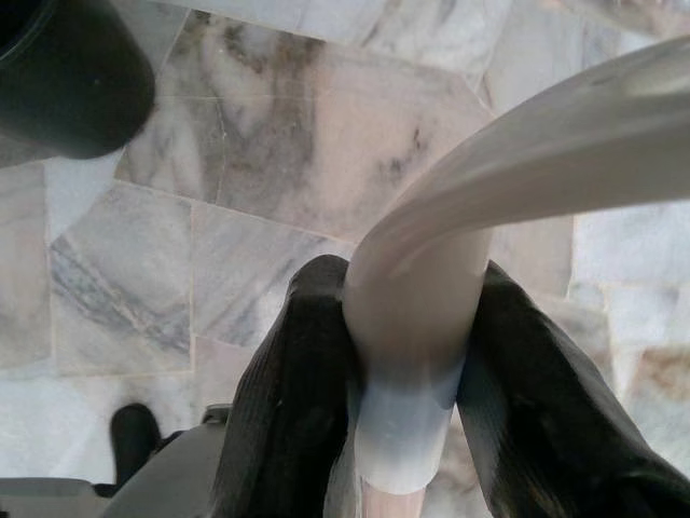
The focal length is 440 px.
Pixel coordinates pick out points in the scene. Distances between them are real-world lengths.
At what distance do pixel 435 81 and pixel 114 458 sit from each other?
2.515 feet

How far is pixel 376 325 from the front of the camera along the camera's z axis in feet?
0.217

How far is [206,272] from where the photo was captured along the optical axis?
2.209ft

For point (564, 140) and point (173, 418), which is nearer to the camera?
point (564, 140)

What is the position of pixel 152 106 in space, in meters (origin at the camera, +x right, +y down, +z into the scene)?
(-0.313, -0.236, 0.709)

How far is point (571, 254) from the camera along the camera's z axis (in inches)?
27.43

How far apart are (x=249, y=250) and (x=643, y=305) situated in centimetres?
63.2

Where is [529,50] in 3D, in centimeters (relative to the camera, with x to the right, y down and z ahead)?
(31.1, -33.7, 72.9)

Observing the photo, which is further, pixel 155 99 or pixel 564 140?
pixel 155 99

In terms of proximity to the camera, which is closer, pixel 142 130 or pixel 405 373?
pixel 405 373

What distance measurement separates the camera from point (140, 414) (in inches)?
25.46

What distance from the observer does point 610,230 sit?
703 mm

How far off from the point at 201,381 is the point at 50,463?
0.252 meters

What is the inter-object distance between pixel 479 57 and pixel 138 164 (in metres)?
0.585

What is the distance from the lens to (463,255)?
0.061 meters

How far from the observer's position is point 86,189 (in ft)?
2.274

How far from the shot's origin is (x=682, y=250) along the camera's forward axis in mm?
702

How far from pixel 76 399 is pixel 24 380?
0.085 m

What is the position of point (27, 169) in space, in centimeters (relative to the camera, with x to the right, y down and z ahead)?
(-50.7, -13.0, 69.6)

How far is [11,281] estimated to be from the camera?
67.0 cm

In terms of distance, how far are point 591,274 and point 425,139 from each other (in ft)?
1.127
